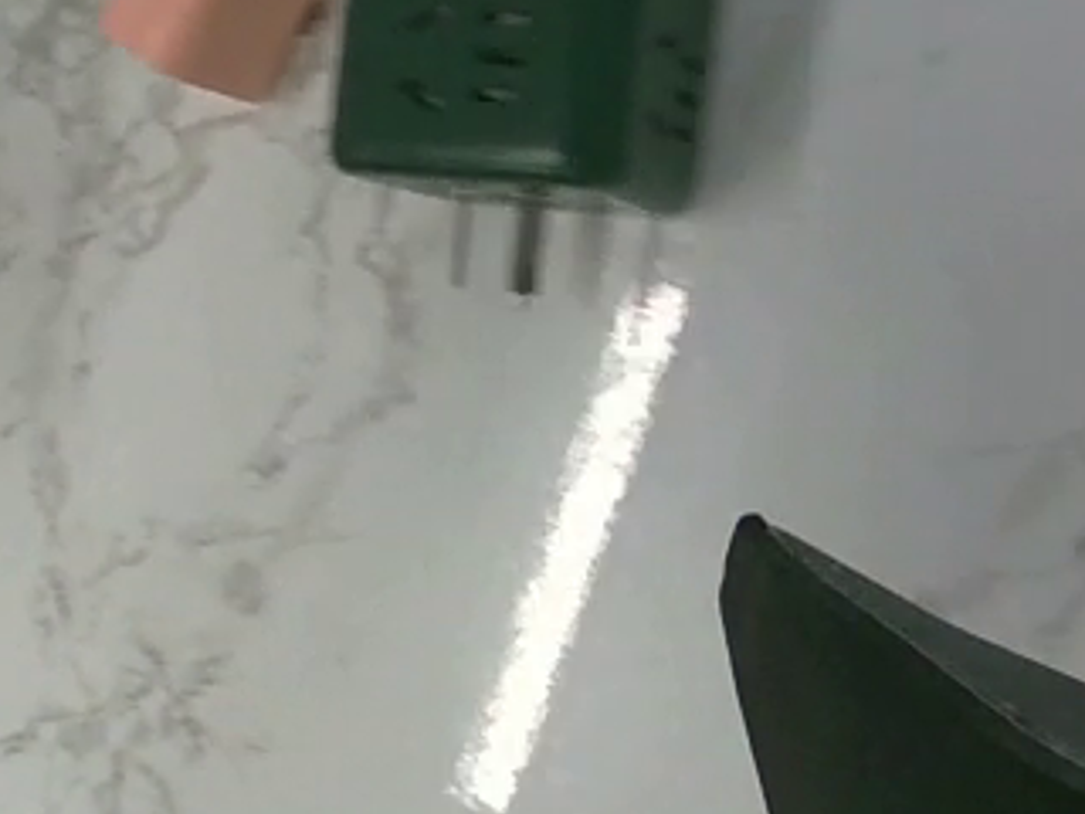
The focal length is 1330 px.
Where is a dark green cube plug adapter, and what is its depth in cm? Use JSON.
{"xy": [530, 8], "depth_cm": 21.9}
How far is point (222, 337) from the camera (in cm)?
32.1
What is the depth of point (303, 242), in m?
0.309
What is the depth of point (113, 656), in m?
0.338
